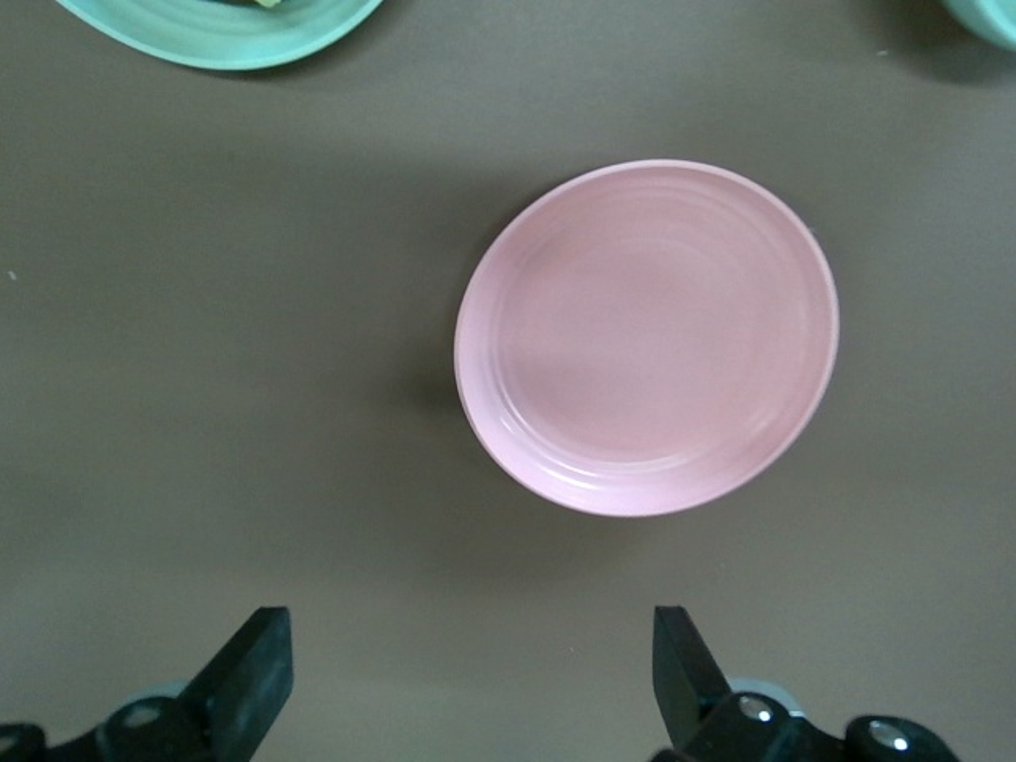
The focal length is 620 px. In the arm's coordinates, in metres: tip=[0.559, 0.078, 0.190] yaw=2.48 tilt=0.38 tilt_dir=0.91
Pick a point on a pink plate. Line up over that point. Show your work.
Pink plate: at (646, 332)
Spot straight below the gripper: (491, 346)
Error right in the image ≈ 0.085 m
Error up in the image ≈ 0.002 m
Image right, in the arm's axes = (cos(yaw), sin(yaw)) = (cos(2.48), sin(2.48)) = (-0.789, 0.614)
Image up, in the arm's axes = (-sin(yaw), cos(yaw)) = (-0.614, -0.789)
Move = error right · image right + error up · image up = 0.085 · (-0.789, 0.614) + 0.002 · (-0.614, -0.789) = (-0.068, 0.051) m
New position = tip + move = (0.559, 0.078) + (-0.068, 0.051) = (0.491, 0.129) m
Length of the move = √((-0.068)² + 0.051²) = 0.085 m
Lined up to begin with (within 0.02 m)? 0.085 ≥ 0.02, so no
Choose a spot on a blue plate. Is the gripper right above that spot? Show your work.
Blue plate: at (192, 32)
Spot straight below the gripper: (491, 346)
Error right in the image ≈ -0.126 m
Error up in the image ≈ 0.150 m
Image right, in the arm's axes = (cos(yaw), sin(yaw)) = (cos(2.48), sin(2.48)) = (-0.789, 0.614)
Image up, in the arm's axes = (-sin(yaw), cos(yaw)) = (-0.614, -0.789)
Move = error right · image right + error up · image up = -0.126 · (-0.789, 0.614) + 0.150 · (-0.614, -0.789) = (0.007, -0.196) m
New position = tip + move = (0.559, 0.078) + (0.007, -0.196) = (0.566, -0.118) m
Length of the move = √(0.007² + (-0.196)²) = 0.196 m
Lined up (within 0.02 m)? 0.196 ≥ 0.02, so no
